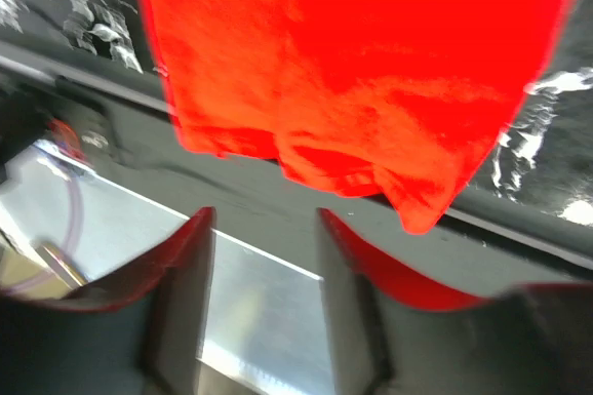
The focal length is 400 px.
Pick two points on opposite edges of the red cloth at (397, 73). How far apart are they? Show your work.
True size: about 22.0 cm
Opposite edges: (169, 73), (539, 73)
Size in the image = 539 - 169 = 370 px
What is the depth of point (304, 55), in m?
0.231
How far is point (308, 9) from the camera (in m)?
0.212
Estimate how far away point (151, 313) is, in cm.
7.1
